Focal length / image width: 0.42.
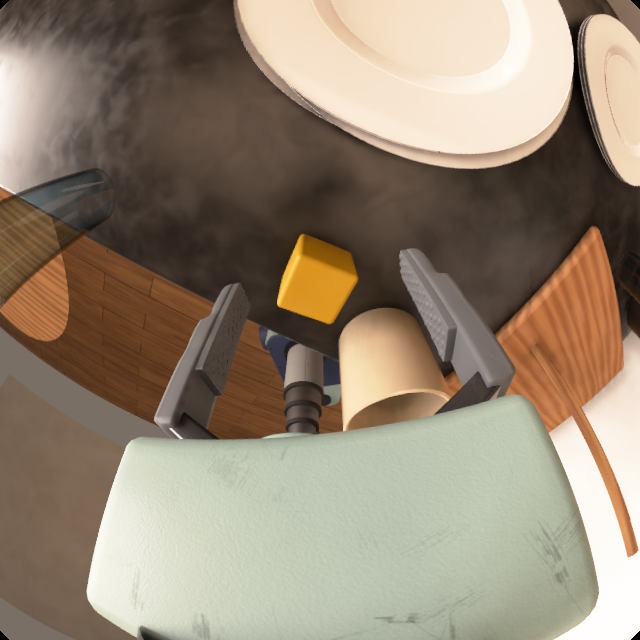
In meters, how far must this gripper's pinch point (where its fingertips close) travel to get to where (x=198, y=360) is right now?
0.071

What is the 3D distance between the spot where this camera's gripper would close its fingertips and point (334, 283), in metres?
0.067

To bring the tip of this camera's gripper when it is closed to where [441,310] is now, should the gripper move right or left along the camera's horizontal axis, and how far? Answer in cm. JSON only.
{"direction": "right", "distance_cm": 4.0}

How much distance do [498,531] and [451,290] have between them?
0.265 ft

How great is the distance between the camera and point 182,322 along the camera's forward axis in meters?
1.414

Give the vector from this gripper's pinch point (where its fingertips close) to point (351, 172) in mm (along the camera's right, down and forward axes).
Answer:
(25, -97, 59)

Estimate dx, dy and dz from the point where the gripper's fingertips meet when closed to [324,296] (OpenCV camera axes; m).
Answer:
(0.003, 0.003, 0.073)

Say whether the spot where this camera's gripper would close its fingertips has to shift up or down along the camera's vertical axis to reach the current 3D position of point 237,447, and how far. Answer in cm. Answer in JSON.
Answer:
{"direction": "down", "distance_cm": 4.3}

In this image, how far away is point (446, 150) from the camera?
144 millimetres

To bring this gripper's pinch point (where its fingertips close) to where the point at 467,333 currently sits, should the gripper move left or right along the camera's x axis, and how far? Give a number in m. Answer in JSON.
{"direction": "right", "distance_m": 0.043}

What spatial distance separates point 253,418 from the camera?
2.011 metres

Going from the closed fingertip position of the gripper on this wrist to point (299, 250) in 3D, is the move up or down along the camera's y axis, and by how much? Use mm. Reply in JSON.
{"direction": "up", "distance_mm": 31}

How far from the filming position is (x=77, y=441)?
2302 millimetres

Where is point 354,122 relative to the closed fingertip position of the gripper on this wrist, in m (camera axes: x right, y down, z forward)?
(0.021, -0.105, 0.005)

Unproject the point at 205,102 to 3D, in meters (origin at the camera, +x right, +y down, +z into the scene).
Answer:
(-0.091, -0.172, 0.150)

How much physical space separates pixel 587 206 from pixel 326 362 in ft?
3.828

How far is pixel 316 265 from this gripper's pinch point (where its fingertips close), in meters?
0.060

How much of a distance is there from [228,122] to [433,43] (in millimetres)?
166

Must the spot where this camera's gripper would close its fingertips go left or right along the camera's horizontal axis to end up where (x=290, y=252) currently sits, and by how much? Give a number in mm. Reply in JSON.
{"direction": "left", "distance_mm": 27}

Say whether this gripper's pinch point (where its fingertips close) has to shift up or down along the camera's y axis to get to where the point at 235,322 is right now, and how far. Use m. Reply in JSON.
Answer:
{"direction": "down", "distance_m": 0.022}
